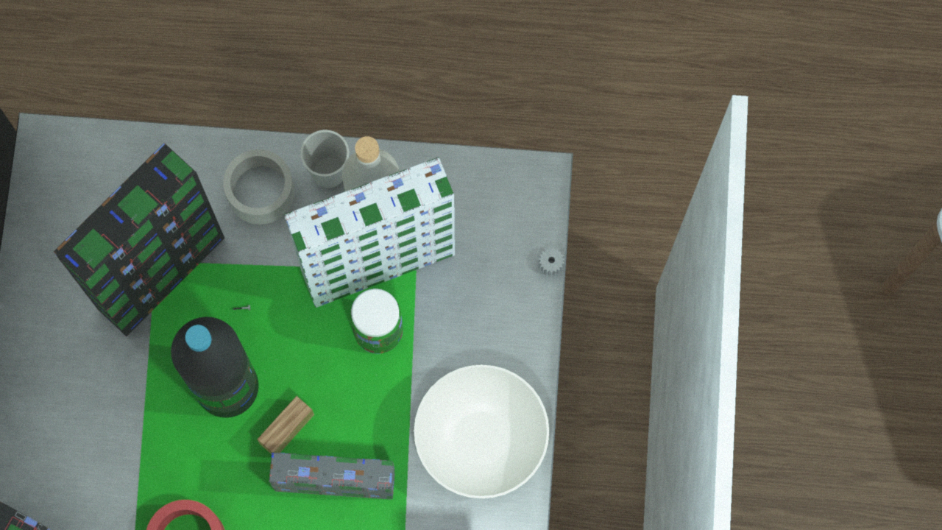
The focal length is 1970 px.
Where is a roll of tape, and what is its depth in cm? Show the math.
Location: (250, 163)
Opposite edges: (249, 151), (268, 222)
Span in pixels = √((268 - 249)² + (222 - 151)²) = 73 px
Actual span ≈ 10.3 cm
Distance = focal length × actual span / span in pixels = 1970 × 10.3 / 73 = 278.0 cm
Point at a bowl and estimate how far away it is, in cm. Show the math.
Location: (481, 431)
Opposite edges: (414, 431), (548, 431)
Span in pixels = 548 - 414 = 134 px
Actual span ≈ 18.1 cm
Distance = focal length × actual span / span in pixels = 1970 × 18.1 / 134 = 266.1 cm
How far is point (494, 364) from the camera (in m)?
2.723
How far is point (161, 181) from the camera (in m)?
2.462
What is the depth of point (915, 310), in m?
3.546
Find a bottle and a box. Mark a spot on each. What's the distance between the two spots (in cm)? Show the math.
Bottle: pixel (215, 366), depth ≈ 245.6 cm
Box: pixel (332, 475), depth ≈ 259.1 cm
Gap in the image plane ≈ 20.3 cm
Depth gap = 259.1 - 245.6 = 13.5 cm
Total distance = √(gap in the image plane² + depth gap²) = √(20.3² + 13.5²) = 24.4 cm
